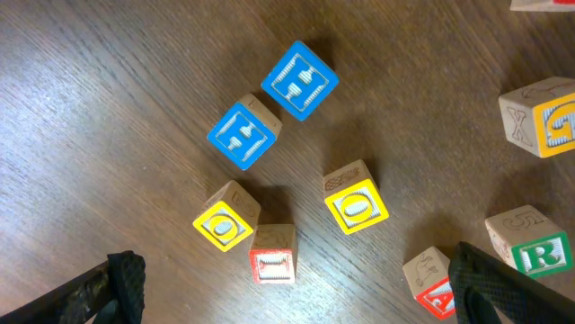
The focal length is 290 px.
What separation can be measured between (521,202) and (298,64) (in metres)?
0.180

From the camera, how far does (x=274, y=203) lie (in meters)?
0.217

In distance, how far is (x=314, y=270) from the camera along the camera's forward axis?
0.780 feet

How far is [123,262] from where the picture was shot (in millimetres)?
82

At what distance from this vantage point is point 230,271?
24.7cm

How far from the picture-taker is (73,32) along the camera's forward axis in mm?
183

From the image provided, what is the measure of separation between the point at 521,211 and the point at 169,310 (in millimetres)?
300

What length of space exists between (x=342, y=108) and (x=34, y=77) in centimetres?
20.9

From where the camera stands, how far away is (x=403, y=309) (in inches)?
9.65

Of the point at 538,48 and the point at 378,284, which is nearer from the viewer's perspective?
the point at 538,48

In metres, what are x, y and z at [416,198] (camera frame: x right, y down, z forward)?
(0.091, 0.025, 0.205)

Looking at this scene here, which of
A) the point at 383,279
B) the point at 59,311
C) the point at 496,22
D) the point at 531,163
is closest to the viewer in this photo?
the point at 59,311

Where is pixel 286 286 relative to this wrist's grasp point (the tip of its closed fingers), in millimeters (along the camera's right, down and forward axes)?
(0, 72, 152)

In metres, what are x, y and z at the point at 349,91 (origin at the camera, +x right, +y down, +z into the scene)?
(0.039, -0.044, 0.181)

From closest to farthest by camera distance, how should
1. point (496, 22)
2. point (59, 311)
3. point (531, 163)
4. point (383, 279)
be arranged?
point (59, 311), point (496, 22), point (531, 163), point (383, 279)

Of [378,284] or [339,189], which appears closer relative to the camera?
[339,189]

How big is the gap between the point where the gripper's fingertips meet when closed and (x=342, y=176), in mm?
103

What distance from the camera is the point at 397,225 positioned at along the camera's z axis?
0.703 ft

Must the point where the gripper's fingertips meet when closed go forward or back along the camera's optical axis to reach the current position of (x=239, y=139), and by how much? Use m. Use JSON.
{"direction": "forward", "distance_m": 0.073}

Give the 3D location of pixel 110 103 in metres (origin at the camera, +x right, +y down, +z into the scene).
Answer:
(-0.122, -0.041, 0.199)

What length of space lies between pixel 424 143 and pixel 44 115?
0.265 m

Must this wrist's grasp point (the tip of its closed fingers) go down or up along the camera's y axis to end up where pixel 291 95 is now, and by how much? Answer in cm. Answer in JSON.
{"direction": "up", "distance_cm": 6.9}

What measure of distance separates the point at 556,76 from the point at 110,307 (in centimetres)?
23.7

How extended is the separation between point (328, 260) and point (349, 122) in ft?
0.369

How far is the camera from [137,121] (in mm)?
202

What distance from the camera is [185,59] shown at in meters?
0.183

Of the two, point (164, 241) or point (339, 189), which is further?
point (164, 241)
